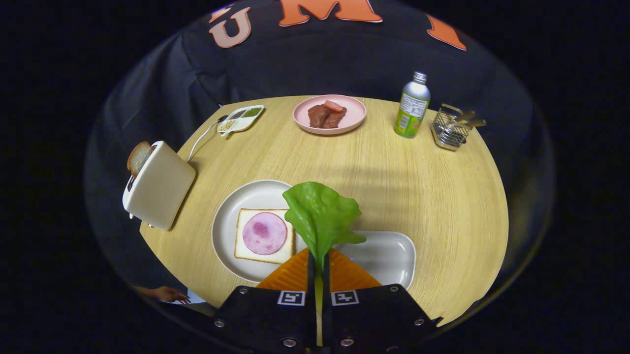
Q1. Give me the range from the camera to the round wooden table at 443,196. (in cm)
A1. 24 centimetres

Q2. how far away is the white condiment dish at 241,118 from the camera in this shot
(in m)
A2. 0.47 metres

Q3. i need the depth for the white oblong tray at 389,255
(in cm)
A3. 20 centimetres

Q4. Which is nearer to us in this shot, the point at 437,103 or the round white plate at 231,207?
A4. the round white plate at 231,207

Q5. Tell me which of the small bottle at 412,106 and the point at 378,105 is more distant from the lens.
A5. the point at 378,105

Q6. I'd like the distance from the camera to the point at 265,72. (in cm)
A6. 56 centimetres

